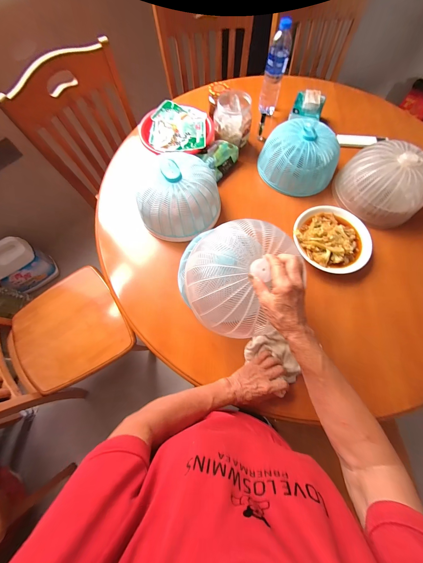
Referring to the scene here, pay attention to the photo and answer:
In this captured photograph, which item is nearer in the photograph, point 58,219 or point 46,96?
point 46,96

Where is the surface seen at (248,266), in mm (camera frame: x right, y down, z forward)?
(63, -26, 367)

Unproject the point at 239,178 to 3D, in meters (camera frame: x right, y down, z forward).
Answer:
(0.092, -0.335, 0.696)

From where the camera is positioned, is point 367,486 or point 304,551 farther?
point 367,486

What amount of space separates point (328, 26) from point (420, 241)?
1.09m

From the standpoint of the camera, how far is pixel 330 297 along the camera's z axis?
0.55 meters

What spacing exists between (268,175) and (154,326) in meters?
0.56

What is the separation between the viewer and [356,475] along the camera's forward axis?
0.856 ft

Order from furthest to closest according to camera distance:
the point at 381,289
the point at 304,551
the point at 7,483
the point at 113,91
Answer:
the point at 7,483 > the point at 113,91 > the point at 381,289 > the point at 304,551

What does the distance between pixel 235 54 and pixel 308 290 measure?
3.824 feet

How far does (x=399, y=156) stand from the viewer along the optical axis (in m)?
0.56

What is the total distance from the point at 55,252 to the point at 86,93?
1.06m

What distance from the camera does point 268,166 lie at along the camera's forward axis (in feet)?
2.12

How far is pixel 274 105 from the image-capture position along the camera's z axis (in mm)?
776

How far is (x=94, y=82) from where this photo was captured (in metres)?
0.76

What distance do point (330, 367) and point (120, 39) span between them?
2099mm

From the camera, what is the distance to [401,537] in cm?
19.0

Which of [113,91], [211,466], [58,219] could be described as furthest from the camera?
[58,219]

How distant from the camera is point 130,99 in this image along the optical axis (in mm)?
1573

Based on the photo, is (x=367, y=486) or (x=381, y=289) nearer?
(x=367, y=486)

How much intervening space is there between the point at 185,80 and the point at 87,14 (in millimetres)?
861

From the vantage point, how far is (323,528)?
18.9 centimetres

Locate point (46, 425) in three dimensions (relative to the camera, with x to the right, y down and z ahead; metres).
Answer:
(-0.833, 0.731, 1.078)
